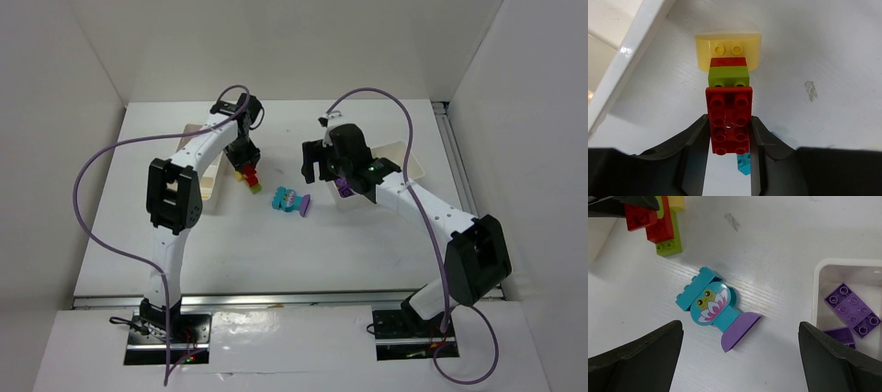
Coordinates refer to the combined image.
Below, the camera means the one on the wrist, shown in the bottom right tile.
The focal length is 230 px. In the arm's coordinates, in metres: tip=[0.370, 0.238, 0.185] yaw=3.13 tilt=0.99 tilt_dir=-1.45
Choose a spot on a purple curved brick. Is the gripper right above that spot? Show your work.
Purple curved brick: pixel (740, 328)
Going straight down, the gripper lands at: (769, 323)
Gap right in the image ≈ -0.032 m
Gap up in the image ≈ -0.005 m
Image right, in the arm's axes = (cos(yaw), sin(yaw)) = (cos(3.13), sin(3.13)) = (-1.000, 0.012)
Image up, in the arm's axes = (-sin(yaw), cos(yaw)) = (-0.012, -1.000)
Move = gap right × image right + gap up × image up = -0.032 × (-1.000, 0.012) + (-0.005) × (-0.012, -1.000) = (0.032, 0.005) m
Goal = tip + move = (0.370, 0.238) + (0.032, 0.005) = (0.402, 0.243) m
Length of the move = √(0.032² + 0.005²) = 0.032 m
Lined up (within 0.02 m)? 0.032 ≥ 0.02, so no
